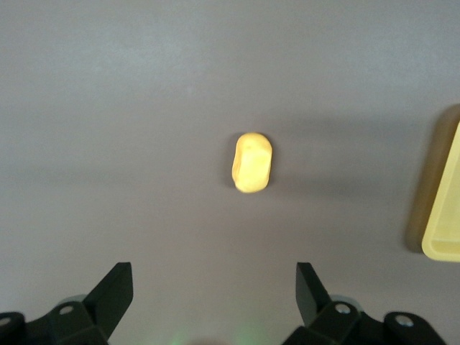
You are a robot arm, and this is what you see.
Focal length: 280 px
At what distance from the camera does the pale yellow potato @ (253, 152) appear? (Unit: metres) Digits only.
0.390
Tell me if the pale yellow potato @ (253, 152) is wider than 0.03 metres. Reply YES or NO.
YES
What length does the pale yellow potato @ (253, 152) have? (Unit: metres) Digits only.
0.087
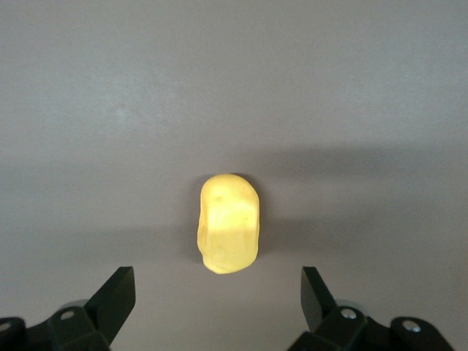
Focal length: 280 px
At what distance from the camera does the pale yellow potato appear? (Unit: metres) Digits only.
0.232
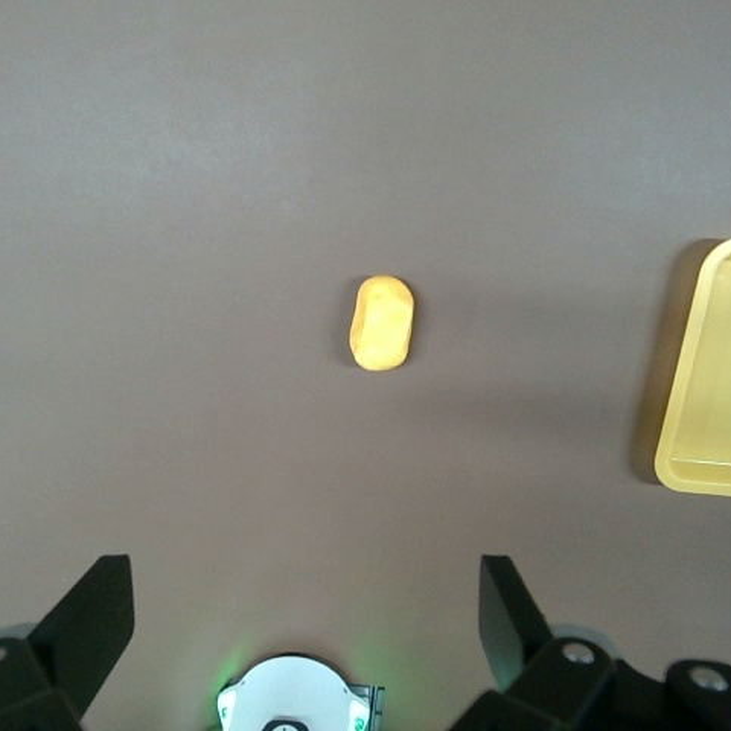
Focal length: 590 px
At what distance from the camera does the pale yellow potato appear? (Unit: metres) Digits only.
0.549
